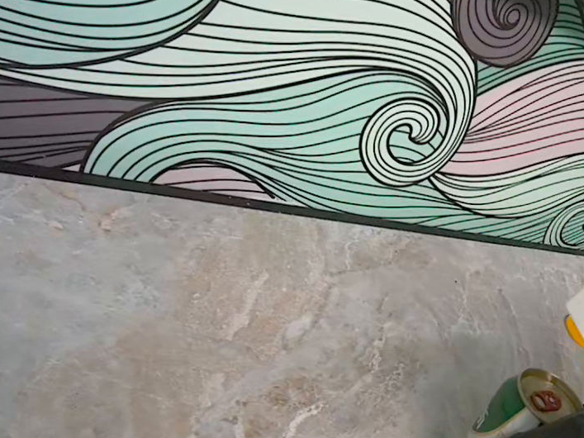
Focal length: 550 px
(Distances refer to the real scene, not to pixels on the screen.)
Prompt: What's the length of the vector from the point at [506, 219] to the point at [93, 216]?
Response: roughly 18.2 in

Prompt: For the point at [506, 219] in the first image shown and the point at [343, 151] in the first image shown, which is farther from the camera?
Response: the point at [506, 219] in the first image shown

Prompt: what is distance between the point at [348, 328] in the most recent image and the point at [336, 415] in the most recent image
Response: roughly 3.4 in

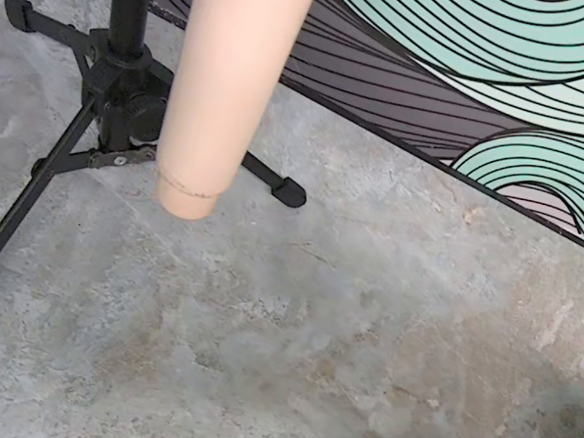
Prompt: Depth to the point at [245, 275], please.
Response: roughly 14.2 in

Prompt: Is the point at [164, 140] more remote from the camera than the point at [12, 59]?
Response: nope

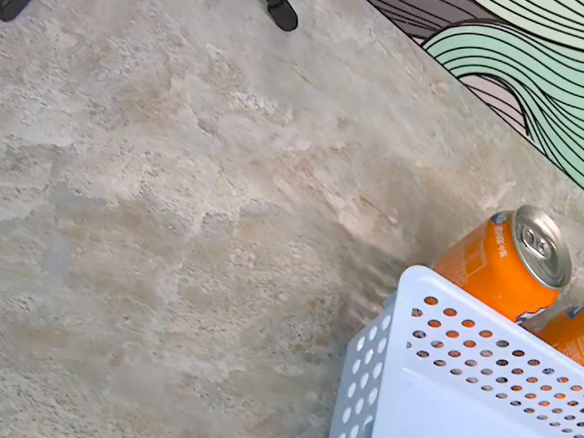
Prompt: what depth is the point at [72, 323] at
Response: roughly 11.7 in

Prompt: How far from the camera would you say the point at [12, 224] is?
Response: roughly 12.2 in

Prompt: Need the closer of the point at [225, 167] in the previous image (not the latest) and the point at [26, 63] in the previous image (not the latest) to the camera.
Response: the point at [225, 167] in the previous image (not the latest)

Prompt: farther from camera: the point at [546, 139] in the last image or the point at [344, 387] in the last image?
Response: the point at [546, 139] in the last image

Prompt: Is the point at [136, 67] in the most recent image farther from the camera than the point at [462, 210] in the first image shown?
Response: nope

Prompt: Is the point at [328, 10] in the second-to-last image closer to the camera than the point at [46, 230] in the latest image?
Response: nope

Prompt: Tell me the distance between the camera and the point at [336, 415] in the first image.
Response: roughly 16.4 in

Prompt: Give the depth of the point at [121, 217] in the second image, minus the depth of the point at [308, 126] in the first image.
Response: -7.8 in

